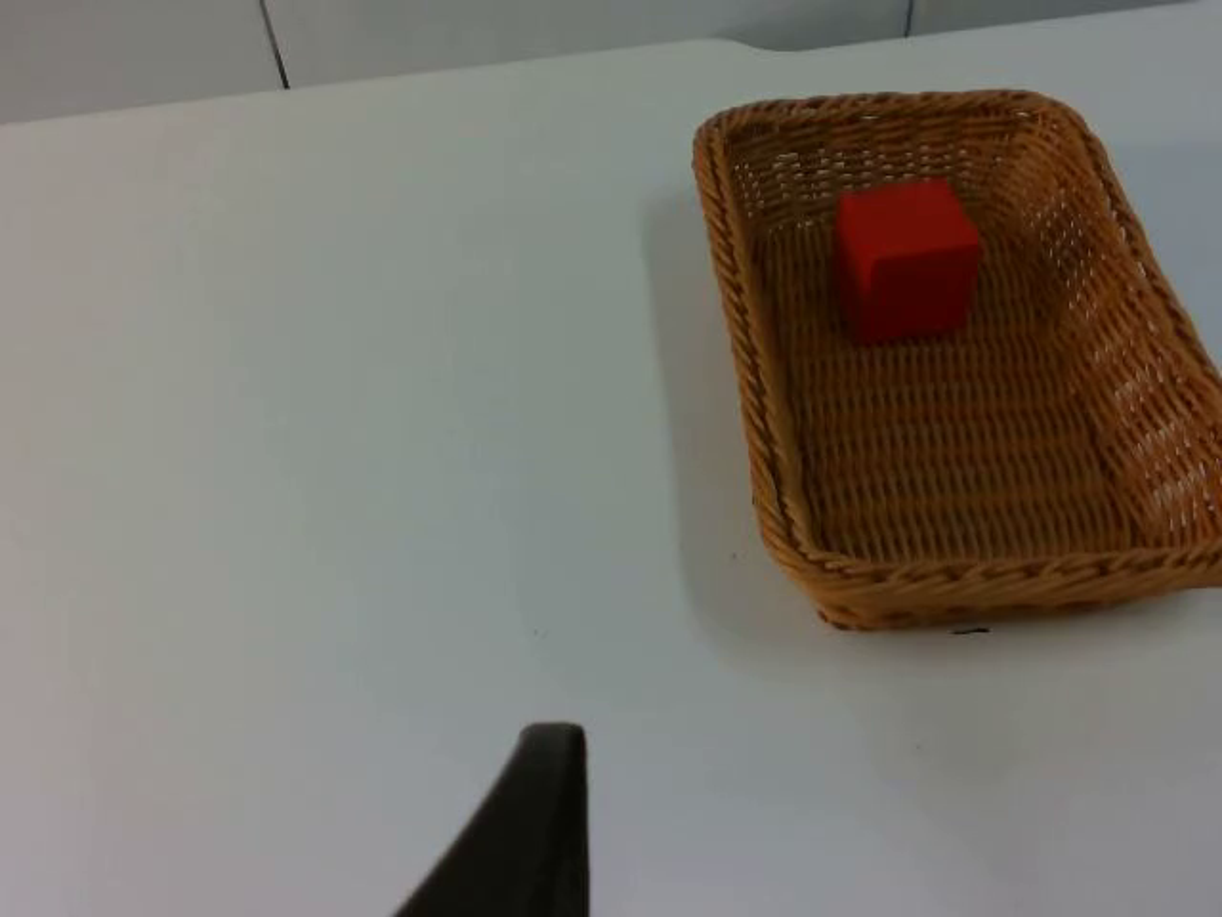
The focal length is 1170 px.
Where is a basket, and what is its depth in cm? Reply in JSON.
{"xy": [1016, 463], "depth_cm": 48.6}
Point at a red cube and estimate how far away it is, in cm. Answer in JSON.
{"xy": [905, 237], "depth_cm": 49.8}
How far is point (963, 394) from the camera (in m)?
0.51
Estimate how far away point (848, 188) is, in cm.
58.4
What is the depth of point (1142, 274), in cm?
49.2
